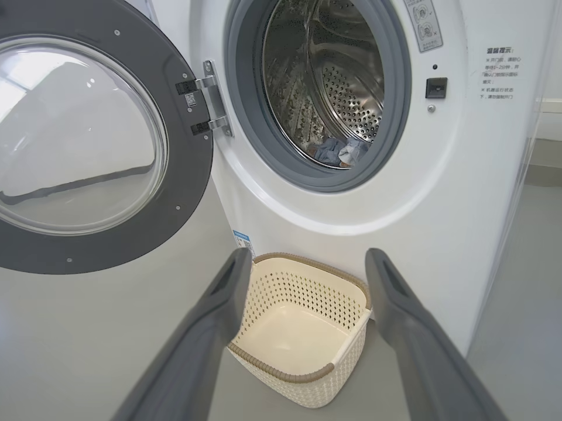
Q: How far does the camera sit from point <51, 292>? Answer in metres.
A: about 0.902 metres
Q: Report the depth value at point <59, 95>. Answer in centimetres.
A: about 41.9 centimetres
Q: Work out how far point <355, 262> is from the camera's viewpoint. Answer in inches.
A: about 19.6 inches
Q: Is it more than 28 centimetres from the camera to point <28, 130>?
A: yes
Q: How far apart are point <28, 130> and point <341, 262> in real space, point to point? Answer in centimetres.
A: about 53.1 centimetres
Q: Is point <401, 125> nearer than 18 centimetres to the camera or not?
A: no
